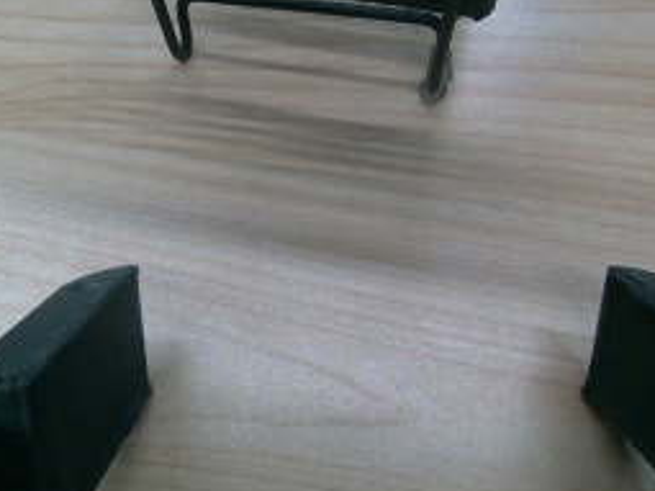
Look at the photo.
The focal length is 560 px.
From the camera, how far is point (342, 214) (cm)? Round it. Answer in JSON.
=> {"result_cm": 12}
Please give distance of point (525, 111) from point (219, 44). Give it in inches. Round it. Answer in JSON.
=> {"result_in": 3}
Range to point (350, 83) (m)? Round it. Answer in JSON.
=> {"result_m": 0.14}
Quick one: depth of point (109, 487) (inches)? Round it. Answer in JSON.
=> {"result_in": 4}
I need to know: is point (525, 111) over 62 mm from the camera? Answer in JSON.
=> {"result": true}
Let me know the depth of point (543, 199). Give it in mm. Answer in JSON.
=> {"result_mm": 122}
